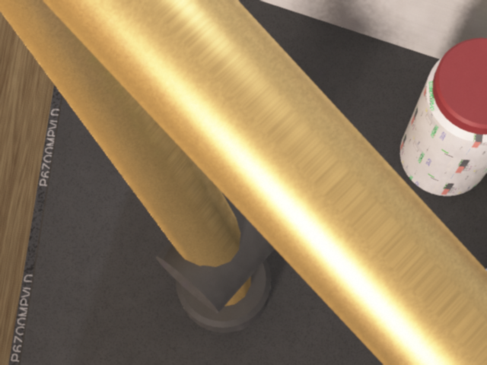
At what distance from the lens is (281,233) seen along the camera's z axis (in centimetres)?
25.6

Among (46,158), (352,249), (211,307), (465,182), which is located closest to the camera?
(352,249)

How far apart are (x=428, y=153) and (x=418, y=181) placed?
0.061 meters

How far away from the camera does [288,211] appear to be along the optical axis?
0.251 metres

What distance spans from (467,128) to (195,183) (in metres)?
0.210

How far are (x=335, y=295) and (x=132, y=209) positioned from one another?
1.605ft

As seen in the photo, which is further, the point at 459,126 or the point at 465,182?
the point at 465,182

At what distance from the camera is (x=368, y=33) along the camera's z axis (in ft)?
2.539

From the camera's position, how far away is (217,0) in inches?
9.92

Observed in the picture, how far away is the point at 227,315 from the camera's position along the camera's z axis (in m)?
0.669

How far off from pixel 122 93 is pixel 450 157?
1.039ft

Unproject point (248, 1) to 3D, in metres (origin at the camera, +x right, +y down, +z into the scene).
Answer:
(0.004, -0.161, 0.790)

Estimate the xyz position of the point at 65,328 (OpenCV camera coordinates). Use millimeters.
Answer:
(-141, 115, 704)

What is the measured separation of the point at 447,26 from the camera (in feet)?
2.350

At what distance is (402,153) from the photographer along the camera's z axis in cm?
72.4

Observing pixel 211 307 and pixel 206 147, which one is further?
pixel 211 307

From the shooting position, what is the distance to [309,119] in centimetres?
25.1

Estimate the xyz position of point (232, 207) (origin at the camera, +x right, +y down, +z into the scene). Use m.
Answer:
(-0.007, 0.016, 0.572)

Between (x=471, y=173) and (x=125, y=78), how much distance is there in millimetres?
465

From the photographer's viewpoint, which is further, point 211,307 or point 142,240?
point 142,240

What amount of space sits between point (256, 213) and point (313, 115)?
0.033m

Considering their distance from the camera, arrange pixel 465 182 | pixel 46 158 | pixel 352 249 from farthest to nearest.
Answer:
pixel 46 158 → pixel 465 182 → pixel 352 249

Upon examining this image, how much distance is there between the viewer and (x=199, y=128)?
0.251 m
